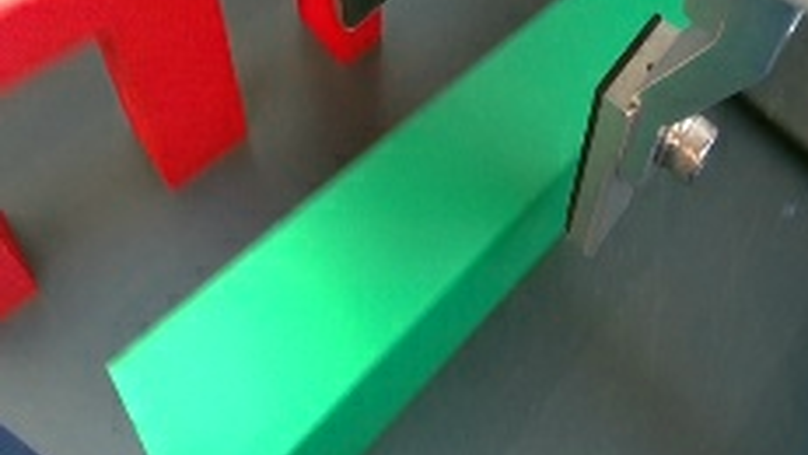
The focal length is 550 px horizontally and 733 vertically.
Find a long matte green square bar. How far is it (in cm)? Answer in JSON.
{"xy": [260, 393], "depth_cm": 11.6}
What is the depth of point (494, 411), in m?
0.157
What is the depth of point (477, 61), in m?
0.223
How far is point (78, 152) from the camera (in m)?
0.187
